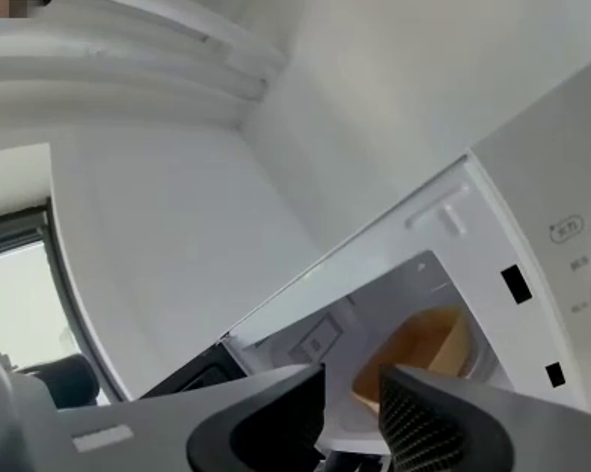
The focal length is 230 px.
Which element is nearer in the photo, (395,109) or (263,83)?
(395,109)

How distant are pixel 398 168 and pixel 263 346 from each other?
0.922 m

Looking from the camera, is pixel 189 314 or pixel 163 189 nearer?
pixel 189 314

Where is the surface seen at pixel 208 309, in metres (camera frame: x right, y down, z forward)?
(-0.274, 0.222, 0.688)

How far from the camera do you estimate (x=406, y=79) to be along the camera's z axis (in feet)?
2.663

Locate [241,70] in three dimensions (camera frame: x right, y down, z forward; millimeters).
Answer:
(-326, -892, 1121)

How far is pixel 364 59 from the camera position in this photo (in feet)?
2.956

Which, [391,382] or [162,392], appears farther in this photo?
[162,392]

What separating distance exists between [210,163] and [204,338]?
806 millimetres

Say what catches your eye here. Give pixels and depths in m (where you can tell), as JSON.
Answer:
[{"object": "microwave", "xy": [590, 175]}, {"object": "container", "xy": [416, 349], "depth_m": 0.273}]

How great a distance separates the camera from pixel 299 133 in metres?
1.196

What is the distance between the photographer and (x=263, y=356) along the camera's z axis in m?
0.296

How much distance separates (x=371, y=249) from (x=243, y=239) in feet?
2.838

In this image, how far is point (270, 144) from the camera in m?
1.320

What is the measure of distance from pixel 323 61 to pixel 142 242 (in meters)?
1.139

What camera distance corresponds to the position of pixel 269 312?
0.225m

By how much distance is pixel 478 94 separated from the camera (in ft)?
2.122

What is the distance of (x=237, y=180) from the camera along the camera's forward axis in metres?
1.157
